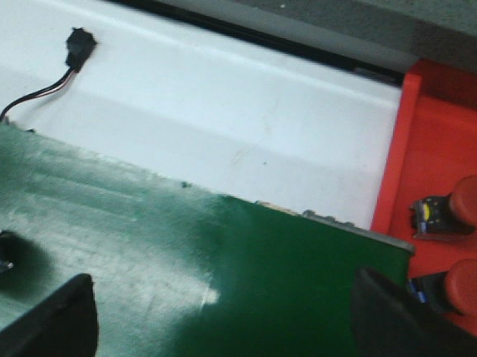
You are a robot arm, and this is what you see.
[request] How much further along its pointing direction must the tool tip go to reach the level of the bright red plastic tray seen at 432,125 in mm?
[reply] 276 millimeters
[request] How big is the sideways gap from the hand to the bright red plastic tray seen at 432,125, and which way in mm?
[reply] right by 187 millimeters
